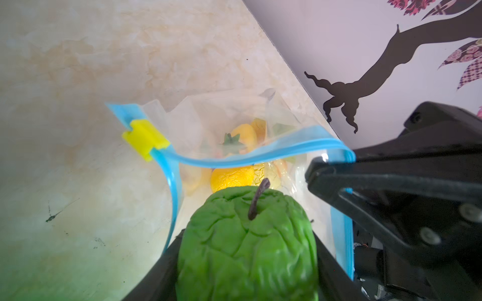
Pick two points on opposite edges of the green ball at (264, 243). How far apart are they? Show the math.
True size ≈ 5.5 cm
Edges: (181, 243), (315, 243)
Size in pixels = 315 − 181 = 134 px
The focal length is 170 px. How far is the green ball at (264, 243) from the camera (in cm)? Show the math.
Distance from the camera = focal length × true size ÷ size in pixels = 170 × 5.5 ÷ 134 = 7.0 cm
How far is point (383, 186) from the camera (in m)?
0.079
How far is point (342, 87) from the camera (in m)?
0.513
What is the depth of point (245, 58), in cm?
43.2
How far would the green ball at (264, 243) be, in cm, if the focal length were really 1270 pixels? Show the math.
Distance from the camera = focal length × true size ÷ size in pixels = 1270 × 5.5 ÷ 134 = 52.1 cm
